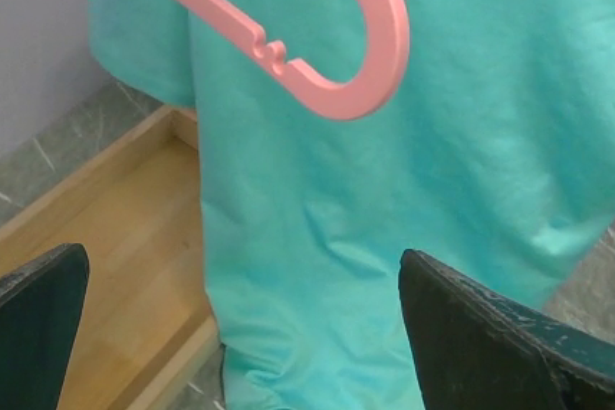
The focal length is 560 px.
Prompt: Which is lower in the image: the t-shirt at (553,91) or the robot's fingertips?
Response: the robot's fingertips

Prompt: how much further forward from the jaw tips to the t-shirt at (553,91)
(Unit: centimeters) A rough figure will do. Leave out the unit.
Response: 19

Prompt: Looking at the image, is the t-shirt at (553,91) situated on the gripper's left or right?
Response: right

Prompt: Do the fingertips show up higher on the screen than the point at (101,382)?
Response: yes

